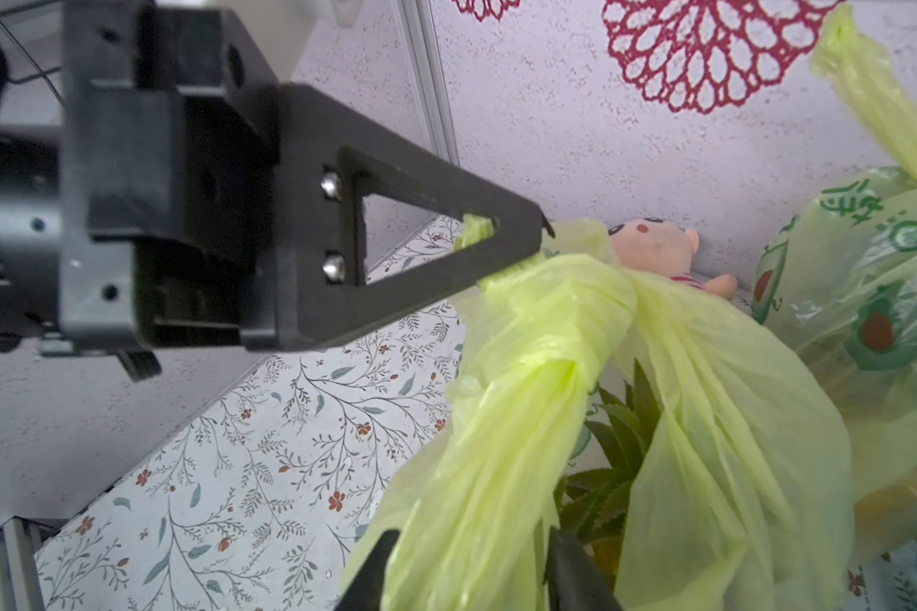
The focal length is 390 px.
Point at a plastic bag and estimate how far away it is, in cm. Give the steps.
Location: (901, 275)
Edges: (898, 83), (898, 544)
Span in pixels = 544 − 83 = 461 px
Physical span ≈ 26.0 cm
Depth = focal length × physical span ÷ span in pixels = 390 × 26.0 ÷ 461 = 22.0 cm
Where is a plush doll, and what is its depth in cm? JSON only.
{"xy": [652, 246], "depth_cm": 42.0}
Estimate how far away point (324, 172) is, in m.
0.109
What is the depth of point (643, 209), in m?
0.538
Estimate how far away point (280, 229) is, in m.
0.104
